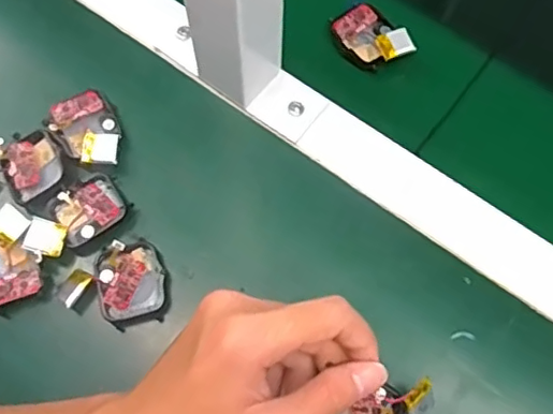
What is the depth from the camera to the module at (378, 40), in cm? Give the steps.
Edge pixels: (355, 4), (387, 64)
Real span across the view: about 4.6 cm
Apparent span = sqrt((387 - 355)^2 + (64 - 4)^2) = 68 px
Focal length: about 610 px
Depth = focal length * real span / apparent span = 610 * 4.6 / 68 = 41.3 cm
